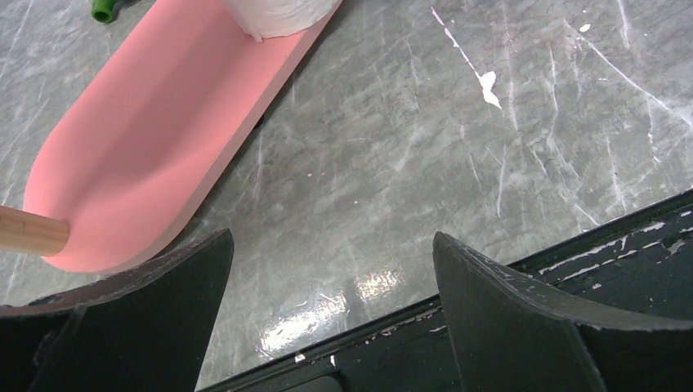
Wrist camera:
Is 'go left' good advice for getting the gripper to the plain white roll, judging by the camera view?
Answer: yes
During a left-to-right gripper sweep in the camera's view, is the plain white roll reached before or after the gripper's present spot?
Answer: before
